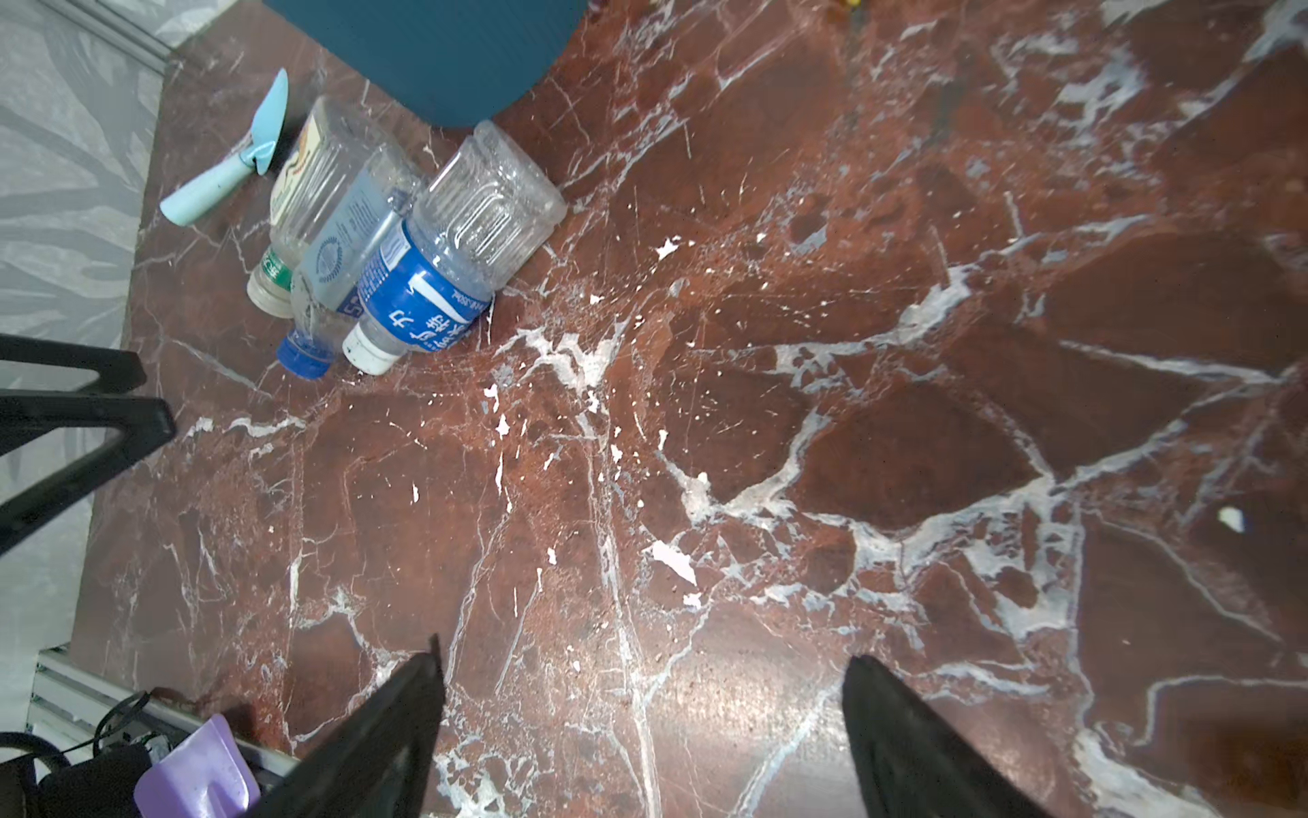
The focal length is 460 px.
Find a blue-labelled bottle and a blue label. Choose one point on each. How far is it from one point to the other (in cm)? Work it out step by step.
Blue-labelled bottle: pixel (488, 211), depth ≈ 24.6 cm
Blue label: pixel (411, 296), depth ≈ 25.9 cm
Offset across the image ≈ 6.2 cm
Depth offset = 25.9 - 24.6 = 1.3 cm
Distance = √(offset across the image² + depth offset²) = √(6.2² + 1.3²) = 6.3 cm
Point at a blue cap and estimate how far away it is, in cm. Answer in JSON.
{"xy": [306, 359], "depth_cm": 32.7}
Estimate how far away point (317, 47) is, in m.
0.444
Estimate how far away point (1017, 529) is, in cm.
17.8
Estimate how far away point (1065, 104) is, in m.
0.189
